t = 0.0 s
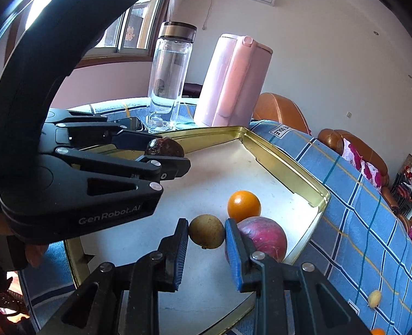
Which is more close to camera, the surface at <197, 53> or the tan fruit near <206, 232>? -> The tan fruit near <206, 232>.
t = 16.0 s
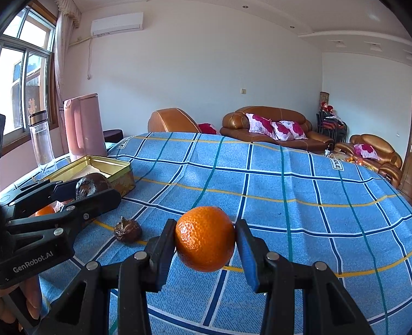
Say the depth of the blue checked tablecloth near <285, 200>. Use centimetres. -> 28.2 cm.
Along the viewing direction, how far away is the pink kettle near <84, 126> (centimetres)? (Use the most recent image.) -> 38.9 cm.
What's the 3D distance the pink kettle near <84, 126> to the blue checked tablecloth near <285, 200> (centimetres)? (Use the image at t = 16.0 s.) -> 54.6 cm.
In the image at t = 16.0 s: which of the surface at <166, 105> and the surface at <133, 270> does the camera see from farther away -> The surface at <166, 105>.
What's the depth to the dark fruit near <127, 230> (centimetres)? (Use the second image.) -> 18.7 cm.
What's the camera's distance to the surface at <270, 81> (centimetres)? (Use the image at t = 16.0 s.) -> 276.2 cm.
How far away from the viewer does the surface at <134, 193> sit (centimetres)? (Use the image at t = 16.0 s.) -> 30.7 cm.
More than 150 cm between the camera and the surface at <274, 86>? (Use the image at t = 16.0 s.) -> Yes.
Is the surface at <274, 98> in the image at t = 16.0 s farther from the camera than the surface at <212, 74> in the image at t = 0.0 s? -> Yes.
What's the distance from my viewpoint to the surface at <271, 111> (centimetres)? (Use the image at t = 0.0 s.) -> 123.6 cm.
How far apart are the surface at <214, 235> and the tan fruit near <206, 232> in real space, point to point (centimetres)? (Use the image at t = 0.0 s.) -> 0.6 cm.
